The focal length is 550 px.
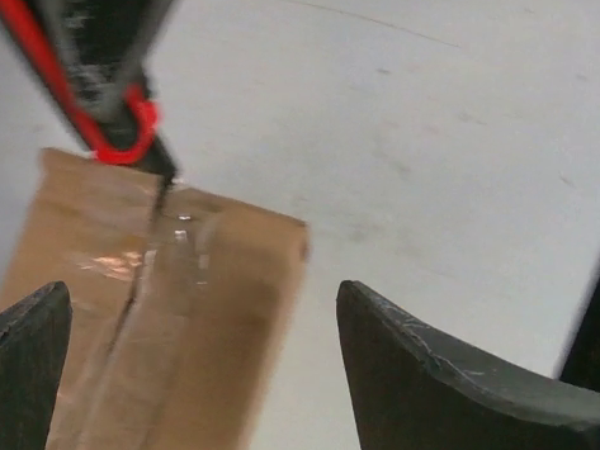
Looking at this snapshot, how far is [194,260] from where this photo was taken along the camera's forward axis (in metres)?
0.181

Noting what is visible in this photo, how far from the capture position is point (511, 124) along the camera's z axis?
298mm

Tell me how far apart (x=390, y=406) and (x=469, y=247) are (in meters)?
0.191

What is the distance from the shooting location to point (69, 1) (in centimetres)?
14.4

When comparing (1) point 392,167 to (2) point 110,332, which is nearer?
(2) point 110,332

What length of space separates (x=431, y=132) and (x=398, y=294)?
0.087 metres

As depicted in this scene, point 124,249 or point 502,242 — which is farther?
point 502,242

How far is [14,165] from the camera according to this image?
330 mm

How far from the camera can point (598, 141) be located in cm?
29.1

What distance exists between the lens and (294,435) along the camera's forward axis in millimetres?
280

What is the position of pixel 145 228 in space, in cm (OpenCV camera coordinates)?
(-5.3, 0.1, 18.1)

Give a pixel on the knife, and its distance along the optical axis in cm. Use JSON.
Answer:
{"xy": [83, 22], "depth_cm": 15.0}

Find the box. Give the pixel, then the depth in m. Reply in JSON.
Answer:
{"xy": [178, 351], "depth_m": 0.176}

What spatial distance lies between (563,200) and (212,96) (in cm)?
19.3

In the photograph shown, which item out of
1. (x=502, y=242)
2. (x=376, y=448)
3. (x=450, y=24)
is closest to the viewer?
(x=376, y=448)

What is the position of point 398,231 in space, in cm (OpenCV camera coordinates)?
(5.0, 0.3, 29.4)

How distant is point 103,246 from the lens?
0.593 feet

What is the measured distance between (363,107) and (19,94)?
0.224 m

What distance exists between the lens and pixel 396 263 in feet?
0.954
